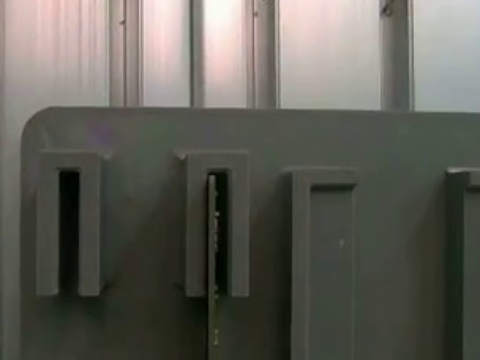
Input: If something is placed just left of the grey holder block at pixel (236, 223) in the picture, is it on the side of the grey holder block at pixel (236, 223) that faces the empty slotted block at pixel (67, 226)?
Output: yes
Input: With col = 1 - int(2 * x / width), which index would the empty slotted block at pixel (67, 226) get, column 0 or column 1?
Output: column 1
